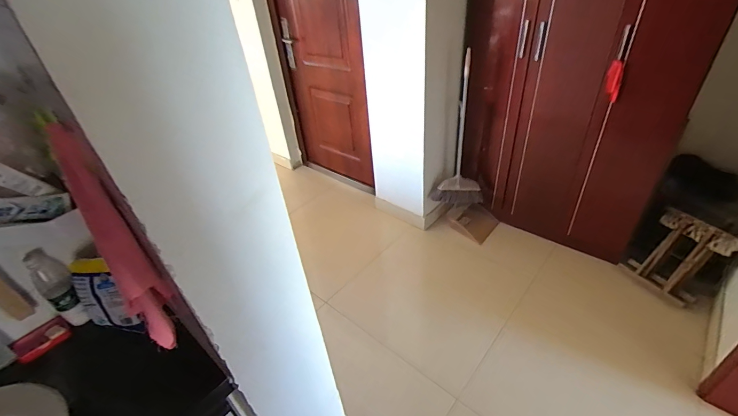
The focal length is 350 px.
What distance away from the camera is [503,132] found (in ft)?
6.22

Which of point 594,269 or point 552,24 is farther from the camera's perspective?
point 594,269

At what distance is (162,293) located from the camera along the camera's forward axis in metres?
0.68

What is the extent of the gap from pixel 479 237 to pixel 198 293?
1.78 m

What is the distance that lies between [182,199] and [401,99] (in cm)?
175.8

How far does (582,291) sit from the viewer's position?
1.78 m

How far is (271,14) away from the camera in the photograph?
2114 mm

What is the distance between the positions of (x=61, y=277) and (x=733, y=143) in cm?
268.9

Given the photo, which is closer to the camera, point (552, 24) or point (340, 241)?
point (552, 24)

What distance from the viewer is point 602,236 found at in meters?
1.83

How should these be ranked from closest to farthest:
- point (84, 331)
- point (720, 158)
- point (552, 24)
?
point (84, 331)
point (552, 24)
point (720, 158)

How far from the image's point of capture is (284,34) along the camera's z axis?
2.17 meters

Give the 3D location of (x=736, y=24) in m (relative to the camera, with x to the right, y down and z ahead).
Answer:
(1.586, -0.791, 1.514)

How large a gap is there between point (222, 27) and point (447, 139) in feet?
5.47

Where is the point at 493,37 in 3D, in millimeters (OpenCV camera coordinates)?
(695, -955, 1964)

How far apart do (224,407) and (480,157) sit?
6.027 ft

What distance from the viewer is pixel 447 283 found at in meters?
1.94

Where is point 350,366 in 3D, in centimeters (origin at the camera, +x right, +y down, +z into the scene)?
(-8.3, 71.4, 158.8)

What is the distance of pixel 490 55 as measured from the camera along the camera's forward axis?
2.04 m

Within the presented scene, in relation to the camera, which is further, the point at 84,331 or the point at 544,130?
the point at 544,130

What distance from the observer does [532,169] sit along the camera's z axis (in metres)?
1.91

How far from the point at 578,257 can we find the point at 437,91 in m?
1.19

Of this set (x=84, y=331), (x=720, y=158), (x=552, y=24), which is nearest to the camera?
(x=84, y=331)
